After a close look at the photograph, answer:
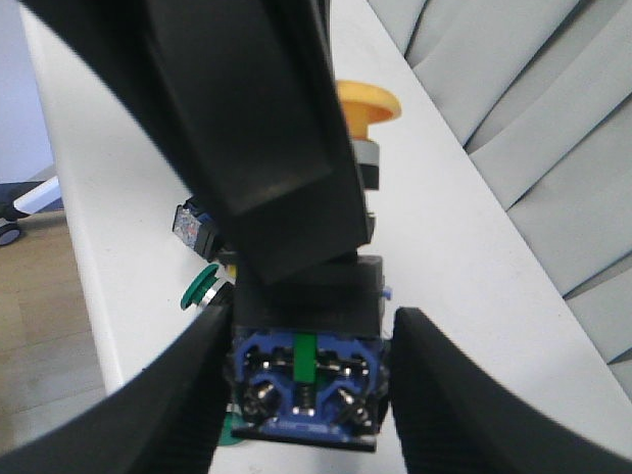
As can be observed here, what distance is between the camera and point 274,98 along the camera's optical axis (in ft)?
0.23

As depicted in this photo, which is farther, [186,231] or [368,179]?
[186,231]

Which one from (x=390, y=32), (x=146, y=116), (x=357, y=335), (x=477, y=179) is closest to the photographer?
(x=146, y=116)

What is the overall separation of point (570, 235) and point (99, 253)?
1.518ft

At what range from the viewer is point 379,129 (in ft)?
1.99

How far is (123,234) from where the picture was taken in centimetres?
37.2

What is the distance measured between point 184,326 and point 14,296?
755 millimetres

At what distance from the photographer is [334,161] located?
3.17 inches

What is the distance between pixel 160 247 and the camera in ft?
1.25

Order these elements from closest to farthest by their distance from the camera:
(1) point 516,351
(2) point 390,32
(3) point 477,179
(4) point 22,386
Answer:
(1) point 516,351, (3) point 477,179, (2) point 390,32, (4) point 22,386

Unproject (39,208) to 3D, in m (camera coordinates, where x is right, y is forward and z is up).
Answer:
(-0.534, 0.972, 0.054)

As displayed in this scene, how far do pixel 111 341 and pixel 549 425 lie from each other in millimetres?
321

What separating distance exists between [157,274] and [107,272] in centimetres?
3.4

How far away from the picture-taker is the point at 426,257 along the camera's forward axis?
52.8 cm

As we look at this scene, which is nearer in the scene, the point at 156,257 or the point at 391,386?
the point at 391,386

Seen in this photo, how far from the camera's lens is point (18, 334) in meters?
0.93

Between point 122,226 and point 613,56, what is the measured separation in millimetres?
441

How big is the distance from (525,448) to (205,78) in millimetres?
62

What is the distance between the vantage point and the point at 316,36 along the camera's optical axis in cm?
6.7

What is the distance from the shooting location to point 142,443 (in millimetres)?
63

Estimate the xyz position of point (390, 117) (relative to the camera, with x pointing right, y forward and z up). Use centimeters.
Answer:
(1.7, 11.5, 2.7)

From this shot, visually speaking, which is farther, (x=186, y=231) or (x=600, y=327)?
(x=600, y=327)

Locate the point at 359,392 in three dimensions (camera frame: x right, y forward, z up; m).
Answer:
(0.009, 0.100, -0.031)
